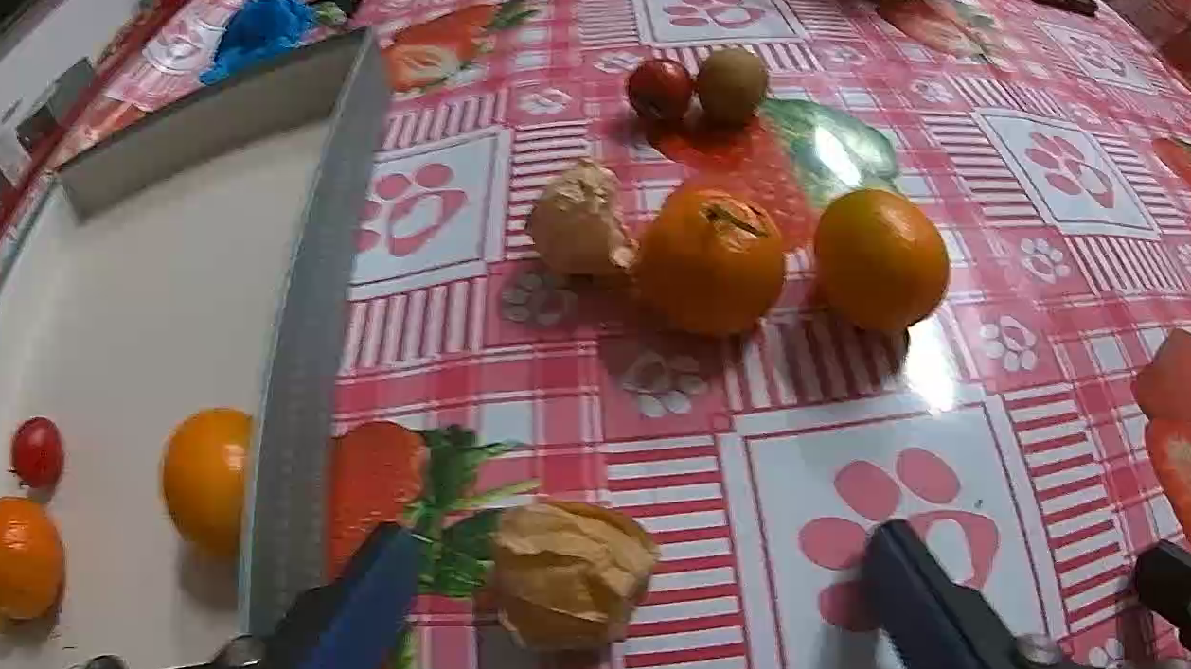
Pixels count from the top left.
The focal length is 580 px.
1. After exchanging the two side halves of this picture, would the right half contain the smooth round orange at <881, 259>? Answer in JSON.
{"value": "no"}
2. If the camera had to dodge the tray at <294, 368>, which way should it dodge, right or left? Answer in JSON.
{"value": "right"}
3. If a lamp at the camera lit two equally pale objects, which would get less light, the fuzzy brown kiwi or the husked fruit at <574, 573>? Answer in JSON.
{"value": "the fuzzy brown kiwi"}
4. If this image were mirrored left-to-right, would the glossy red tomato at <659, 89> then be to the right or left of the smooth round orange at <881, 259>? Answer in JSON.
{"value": "right"}
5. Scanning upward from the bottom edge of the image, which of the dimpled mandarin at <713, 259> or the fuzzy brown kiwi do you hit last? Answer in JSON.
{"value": "the fuzzy brown kiwi"}
